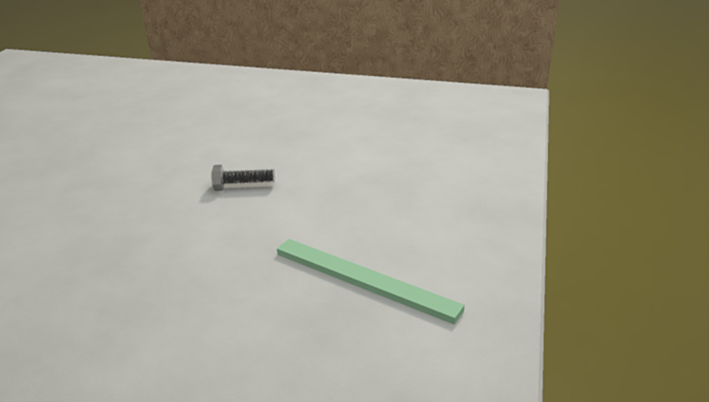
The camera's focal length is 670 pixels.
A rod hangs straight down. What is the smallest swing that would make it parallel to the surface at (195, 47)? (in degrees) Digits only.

0

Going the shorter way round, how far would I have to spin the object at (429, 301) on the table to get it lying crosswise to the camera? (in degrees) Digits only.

33

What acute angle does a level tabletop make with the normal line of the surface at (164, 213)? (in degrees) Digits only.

90

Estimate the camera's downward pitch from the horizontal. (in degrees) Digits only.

32

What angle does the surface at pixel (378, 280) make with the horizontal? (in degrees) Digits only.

0

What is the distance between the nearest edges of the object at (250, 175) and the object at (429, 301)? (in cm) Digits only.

6.8

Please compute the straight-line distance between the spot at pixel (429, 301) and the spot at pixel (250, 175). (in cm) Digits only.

16.8

